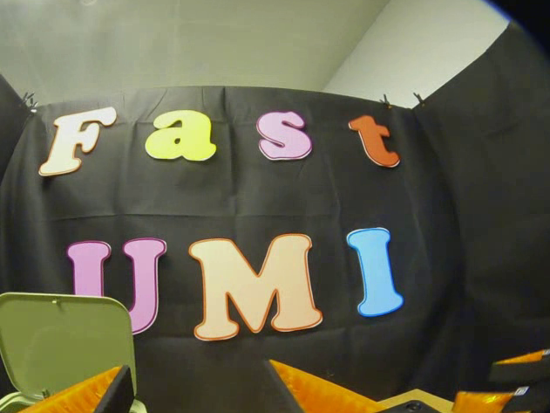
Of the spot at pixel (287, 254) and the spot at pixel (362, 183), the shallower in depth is the spot at pixel (287, 254).
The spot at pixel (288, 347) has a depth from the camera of 26in.
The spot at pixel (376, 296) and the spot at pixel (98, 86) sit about 96in from each other.
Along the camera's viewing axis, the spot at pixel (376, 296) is 29in out.
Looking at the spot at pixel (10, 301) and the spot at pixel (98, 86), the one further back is the spot at pixel (98, 86).
